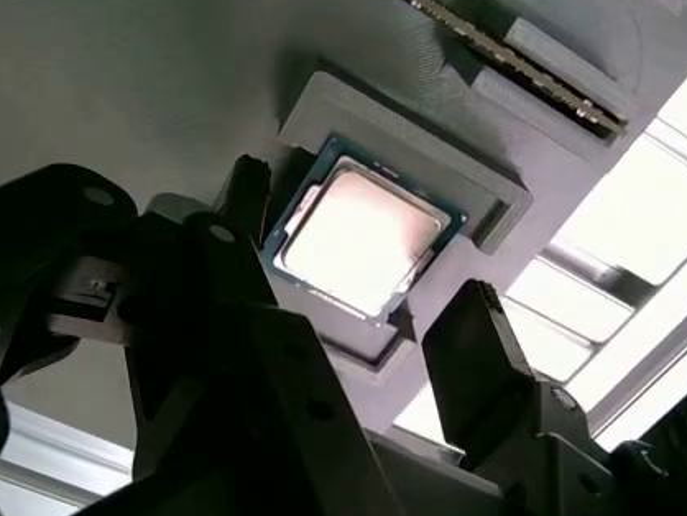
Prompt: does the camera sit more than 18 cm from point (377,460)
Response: No

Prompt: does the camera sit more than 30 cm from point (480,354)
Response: No

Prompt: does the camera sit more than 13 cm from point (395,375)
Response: Yes

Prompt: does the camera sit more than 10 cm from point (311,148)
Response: Yes

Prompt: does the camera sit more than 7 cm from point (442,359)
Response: Yes

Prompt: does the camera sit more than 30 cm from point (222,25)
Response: No

